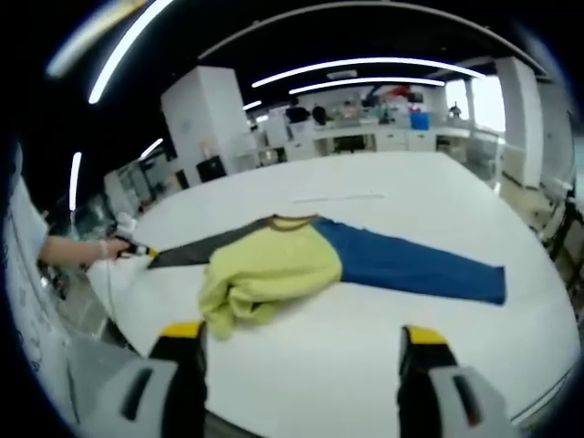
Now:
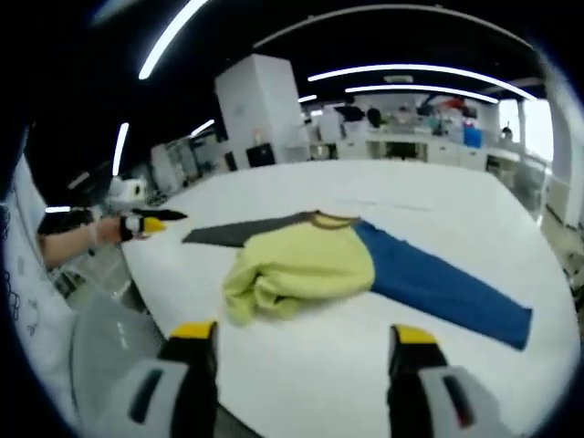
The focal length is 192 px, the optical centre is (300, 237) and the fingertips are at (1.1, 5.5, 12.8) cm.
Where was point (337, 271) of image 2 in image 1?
[305, 269]
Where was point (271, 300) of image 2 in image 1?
[248, 308]
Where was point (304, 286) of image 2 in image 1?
[277, 288]
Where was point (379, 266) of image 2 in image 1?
[344, 257]
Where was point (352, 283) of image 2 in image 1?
[322, 277]
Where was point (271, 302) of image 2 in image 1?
[248, 310]
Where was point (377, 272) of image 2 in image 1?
[344, 263]
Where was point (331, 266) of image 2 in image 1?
[299, 266]
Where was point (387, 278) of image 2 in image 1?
[355, 267]
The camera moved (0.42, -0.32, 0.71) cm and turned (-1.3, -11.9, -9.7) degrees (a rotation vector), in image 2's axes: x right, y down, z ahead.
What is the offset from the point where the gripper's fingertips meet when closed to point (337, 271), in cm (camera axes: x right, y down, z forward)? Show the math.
In image 1: (305, 269)
Lens distortion: small
Corrected for the turn = (305, 269) rotated by (1.3, 11.9, 9.7) degrees = (340, 269)
Disparity in x = 340 - 337 = 3 px, too small to triangulate
Depth by eye: about 31.7 cm
Right of the camera: about 6.2 cm
Down from the camera: about 5.8 cm
Offset = (right, down, depth) - fingertips = (6.2, 5.8, 31.7) - (1.1, 5.5, 12.8) = (5.1, 0.3, 18.9) cm
If I closed now, would that point be between the fingertips? no
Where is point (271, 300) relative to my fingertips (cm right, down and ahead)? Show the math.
In image 1: (248, 308)
Lens distortion: small
Corrected for the turn = (248, 308) rotated by (1.3, 11.9, 9.7) degrees = (279, 294)
Disparity in x = 279 - 271 = 8 px, too small to triangulate
Depth by eye: about 27.3 cm
Right of the camera: about -4.3 cm
Down from the camera: about 9.4 cm
Offset = (right, down, depth) - fingertips = (-4.3, 9.4, 27.3) - (1.1, 5.5, 12.8) = (-5.4, 3.9, 14.5) cm
If I closed now, would that point be between the fingertips? no
